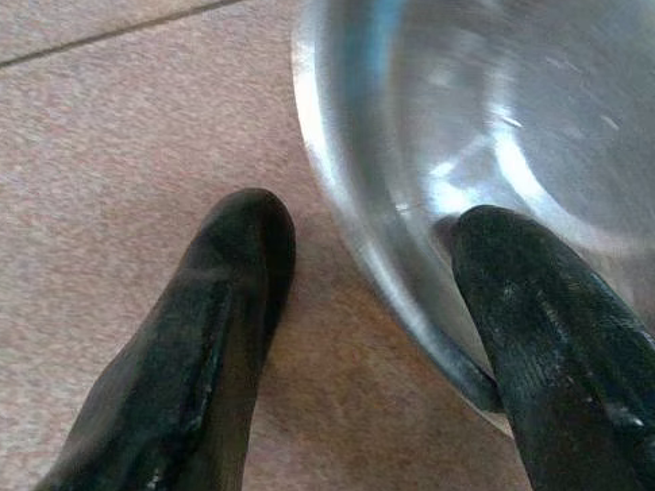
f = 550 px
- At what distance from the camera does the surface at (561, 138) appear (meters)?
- 0.125 meters
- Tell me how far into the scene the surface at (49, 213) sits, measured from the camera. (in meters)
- 0.105 meters
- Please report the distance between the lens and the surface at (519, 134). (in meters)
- 0.123 meters
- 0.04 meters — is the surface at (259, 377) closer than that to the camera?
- No
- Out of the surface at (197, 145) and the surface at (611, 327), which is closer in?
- The surface at (611, 327)
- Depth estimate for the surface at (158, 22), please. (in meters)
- 0.126 meters
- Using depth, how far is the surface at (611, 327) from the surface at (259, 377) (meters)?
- 0.058 meters
